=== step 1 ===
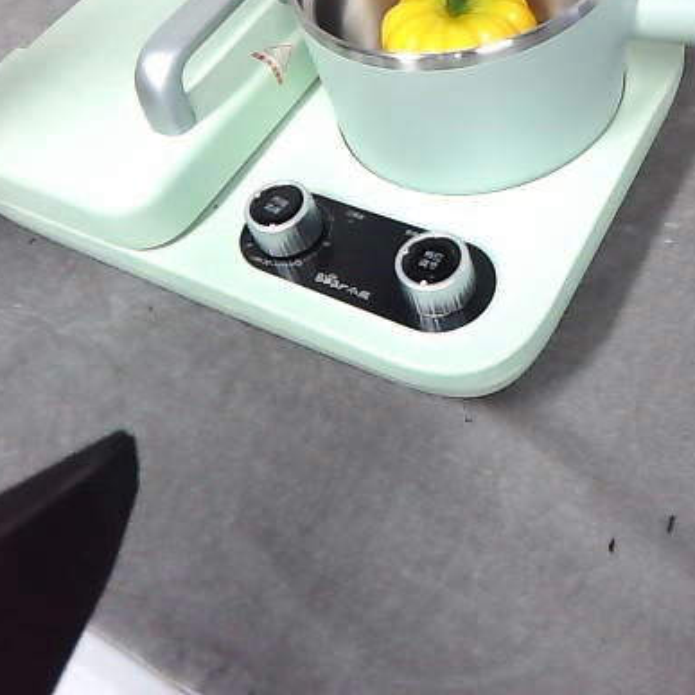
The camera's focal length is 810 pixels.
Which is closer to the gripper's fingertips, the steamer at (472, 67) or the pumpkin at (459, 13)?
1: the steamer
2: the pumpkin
1
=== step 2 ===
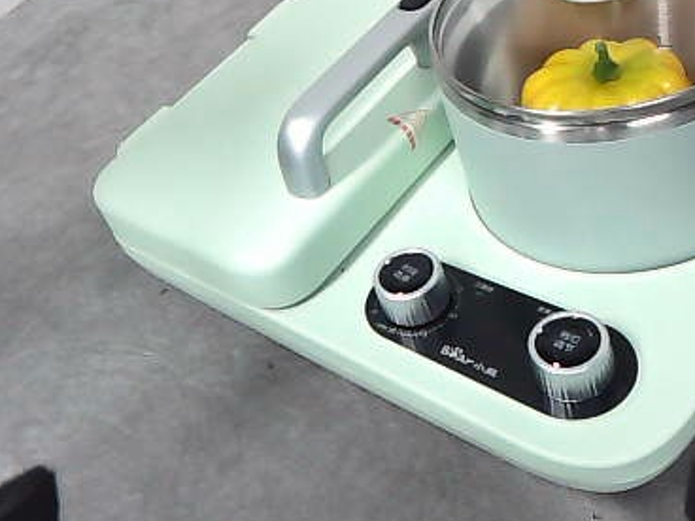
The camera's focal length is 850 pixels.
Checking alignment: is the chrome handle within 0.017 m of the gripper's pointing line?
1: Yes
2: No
2
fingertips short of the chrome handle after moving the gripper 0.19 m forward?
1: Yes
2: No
1
